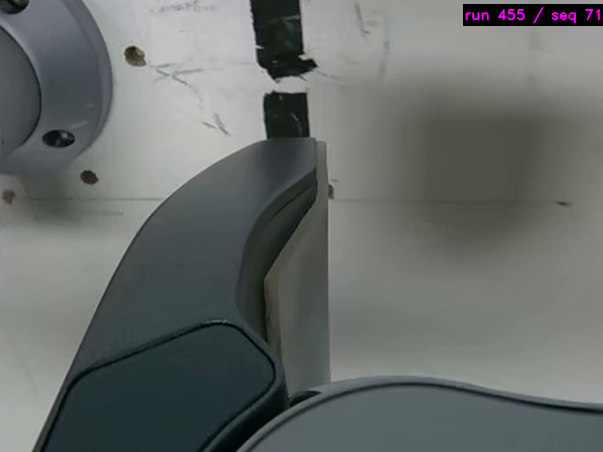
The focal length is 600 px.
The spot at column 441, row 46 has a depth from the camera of 24.5 cm.
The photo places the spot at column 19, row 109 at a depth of 23.8 cm.
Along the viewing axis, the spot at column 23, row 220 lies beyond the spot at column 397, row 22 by 7.3 cm.
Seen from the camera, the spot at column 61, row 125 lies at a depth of 26.3 cm.
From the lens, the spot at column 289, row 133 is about 27.4 cm away.
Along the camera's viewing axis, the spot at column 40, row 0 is 23.3 cm out.
